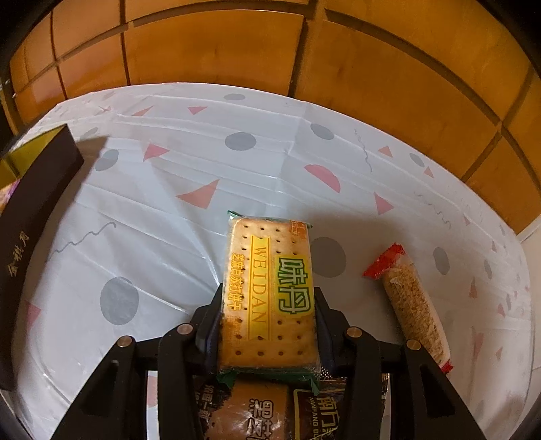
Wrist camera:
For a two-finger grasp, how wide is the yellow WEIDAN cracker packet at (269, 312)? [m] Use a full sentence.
A gripper closing on the yellow WEIDAN cracker packet at (269, 312) needs an opening of about 0.045 m.
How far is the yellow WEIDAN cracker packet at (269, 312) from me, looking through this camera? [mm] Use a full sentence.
Looking through the camera, the yellow WEIDAN cracker packet at (269, 312) is about 93 mm away.
